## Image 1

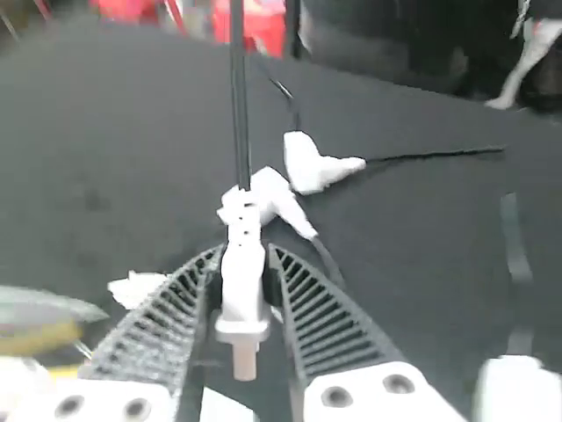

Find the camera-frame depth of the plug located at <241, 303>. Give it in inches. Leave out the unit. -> 4.6
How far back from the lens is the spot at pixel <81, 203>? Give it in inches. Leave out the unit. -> 14.1
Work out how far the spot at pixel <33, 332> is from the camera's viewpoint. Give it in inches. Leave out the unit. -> 7.8
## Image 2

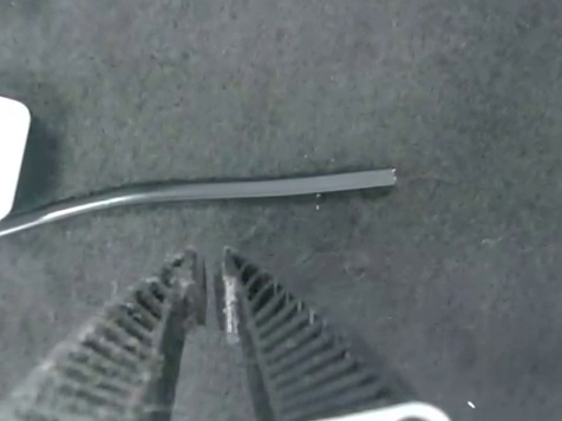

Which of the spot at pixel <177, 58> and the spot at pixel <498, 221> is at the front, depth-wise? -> spot at pixel <177, 58>
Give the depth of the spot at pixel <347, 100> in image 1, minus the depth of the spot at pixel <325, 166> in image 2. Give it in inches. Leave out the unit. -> 10.6
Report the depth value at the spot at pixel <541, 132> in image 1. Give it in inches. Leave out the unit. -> 13.9
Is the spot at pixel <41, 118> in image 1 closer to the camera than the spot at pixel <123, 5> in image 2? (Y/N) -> N
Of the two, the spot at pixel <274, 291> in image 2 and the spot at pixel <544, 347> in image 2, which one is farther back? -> spot at pixel <544, 347> in image 2
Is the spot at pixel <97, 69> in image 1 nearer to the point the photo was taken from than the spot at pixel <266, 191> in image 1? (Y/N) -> N
